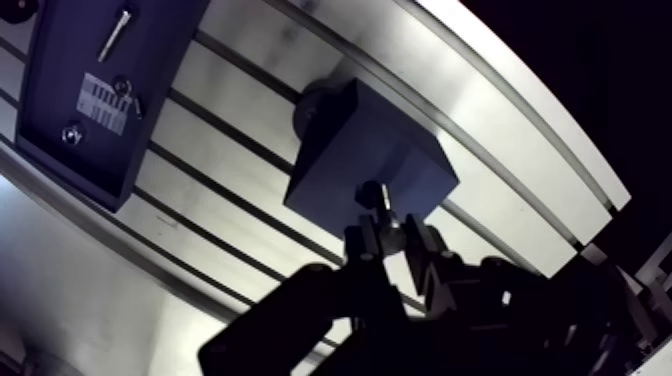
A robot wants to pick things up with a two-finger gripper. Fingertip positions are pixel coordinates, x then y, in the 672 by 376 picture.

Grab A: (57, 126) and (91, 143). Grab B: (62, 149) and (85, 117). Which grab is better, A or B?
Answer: A

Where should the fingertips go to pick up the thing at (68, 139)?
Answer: [[59, 117], [90, 150]]

